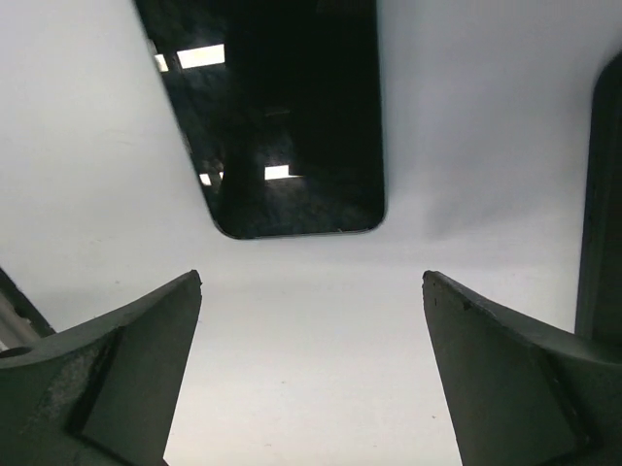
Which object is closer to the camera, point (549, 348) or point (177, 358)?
point (549, 348)

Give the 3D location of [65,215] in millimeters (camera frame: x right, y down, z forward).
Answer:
(-112, -9, 169)

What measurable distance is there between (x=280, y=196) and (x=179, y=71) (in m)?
0.05

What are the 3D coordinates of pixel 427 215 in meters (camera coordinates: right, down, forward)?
(0.046, -0.009, 0.154)

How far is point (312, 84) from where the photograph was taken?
120mm

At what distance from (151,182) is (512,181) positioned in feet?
0.47

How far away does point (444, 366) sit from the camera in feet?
0.41

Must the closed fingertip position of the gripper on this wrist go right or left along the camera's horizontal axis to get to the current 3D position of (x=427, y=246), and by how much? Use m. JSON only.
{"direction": "right", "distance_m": 0.050}

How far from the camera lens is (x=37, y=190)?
0.16 meters

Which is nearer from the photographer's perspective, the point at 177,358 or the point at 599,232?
the point at 177,358

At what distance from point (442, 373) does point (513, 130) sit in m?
0.09

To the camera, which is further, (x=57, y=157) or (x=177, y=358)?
(x=57, y=157)

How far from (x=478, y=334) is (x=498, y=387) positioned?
0.01m

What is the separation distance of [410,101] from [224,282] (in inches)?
4.63

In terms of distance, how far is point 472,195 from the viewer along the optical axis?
147 millimetres

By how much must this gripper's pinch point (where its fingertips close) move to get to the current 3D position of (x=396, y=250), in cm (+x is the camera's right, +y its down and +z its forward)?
(3.8, -1.1, 1.7)

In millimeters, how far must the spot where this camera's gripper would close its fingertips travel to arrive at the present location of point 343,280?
33

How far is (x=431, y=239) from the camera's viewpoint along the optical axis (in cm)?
16.1

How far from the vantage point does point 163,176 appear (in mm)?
153

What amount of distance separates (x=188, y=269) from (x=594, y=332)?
197 millimetres

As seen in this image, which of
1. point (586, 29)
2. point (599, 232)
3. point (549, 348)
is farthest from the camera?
point (599, 232)

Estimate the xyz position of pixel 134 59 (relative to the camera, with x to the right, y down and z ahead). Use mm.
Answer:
(-61, -59, 127)

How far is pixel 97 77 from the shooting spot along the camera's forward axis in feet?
0.43

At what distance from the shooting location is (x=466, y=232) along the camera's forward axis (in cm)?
15.7

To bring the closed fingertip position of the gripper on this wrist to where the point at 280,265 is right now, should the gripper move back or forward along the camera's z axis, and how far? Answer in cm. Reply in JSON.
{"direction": "forward", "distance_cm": 2.7}

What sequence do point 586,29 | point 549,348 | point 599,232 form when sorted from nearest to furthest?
point 549,348
point 586,29
point 599,232

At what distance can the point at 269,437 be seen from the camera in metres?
0.28
